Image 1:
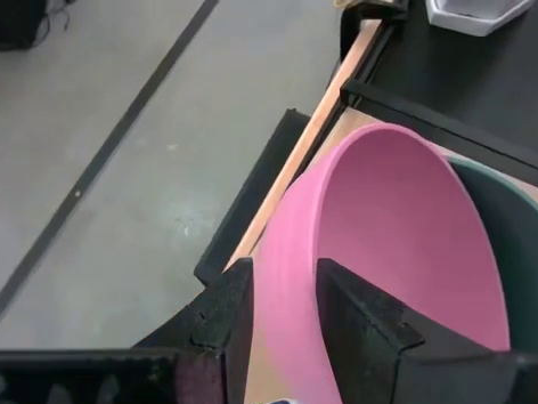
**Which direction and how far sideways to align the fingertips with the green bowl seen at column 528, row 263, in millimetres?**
right by 141 millimeters

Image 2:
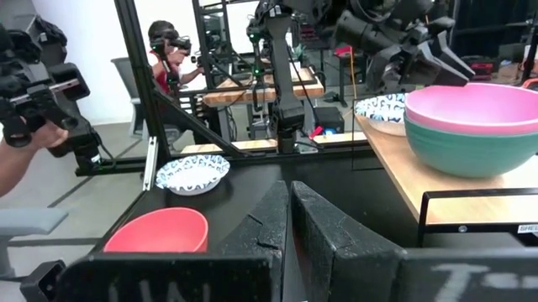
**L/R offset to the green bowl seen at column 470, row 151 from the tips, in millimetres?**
right by 201 millimeters

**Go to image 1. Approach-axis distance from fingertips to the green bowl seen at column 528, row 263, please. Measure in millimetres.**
83 millimeters

